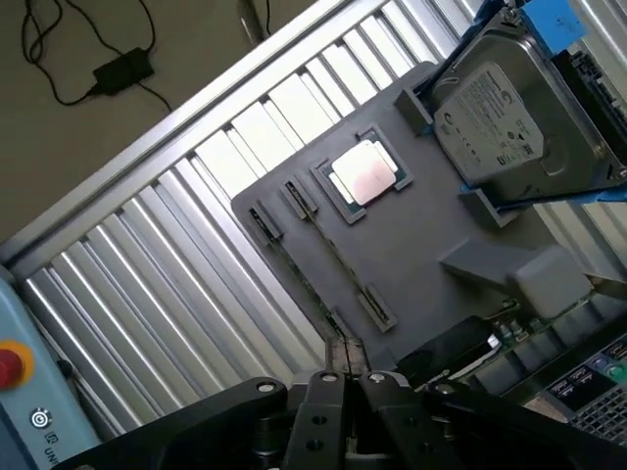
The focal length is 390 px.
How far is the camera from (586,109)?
171 mm

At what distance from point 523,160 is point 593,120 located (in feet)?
0.180

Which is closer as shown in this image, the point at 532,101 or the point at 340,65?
the point at 532,101

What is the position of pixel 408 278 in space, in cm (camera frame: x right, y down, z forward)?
(8.0, 3.3, 32.3)

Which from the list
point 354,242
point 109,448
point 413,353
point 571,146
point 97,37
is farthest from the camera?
point 97,37

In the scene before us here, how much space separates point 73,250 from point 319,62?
0.887ft

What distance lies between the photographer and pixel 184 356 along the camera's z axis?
33.9 cm

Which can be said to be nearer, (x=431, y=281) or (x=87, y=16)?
(x=431, y=281)

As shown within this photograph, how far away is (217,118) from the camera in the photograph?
0.329 m

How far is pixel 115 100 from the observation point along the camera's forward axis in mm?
1179

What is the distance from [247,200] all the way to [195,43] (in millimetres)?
1051

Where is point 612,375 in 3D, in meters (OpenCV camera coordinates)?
(0.222, 0.101, 0.283)

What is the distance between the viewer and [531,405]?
30.4 cm

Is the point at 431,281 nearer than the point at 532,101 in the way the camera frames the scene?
No

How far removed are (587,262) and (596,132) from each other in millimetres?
202

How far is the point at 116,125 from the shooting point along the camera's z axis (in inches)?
46.52

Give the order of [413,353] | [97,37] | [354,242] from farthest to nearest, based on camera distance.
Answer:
[97,37] → [354,242] → [413,353]

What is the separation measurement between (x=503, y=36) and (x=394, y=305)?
20.9 cm

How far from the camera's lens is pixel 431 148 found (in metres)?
0.318

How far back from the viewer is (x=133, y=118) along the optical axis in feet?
3.864

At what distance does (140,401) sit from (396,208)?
28.2 cm

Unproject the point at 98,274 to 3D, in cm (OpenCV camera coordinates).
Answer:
(-19.0, 3.1, 33.9)

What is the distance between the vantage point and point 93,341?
0.341 m
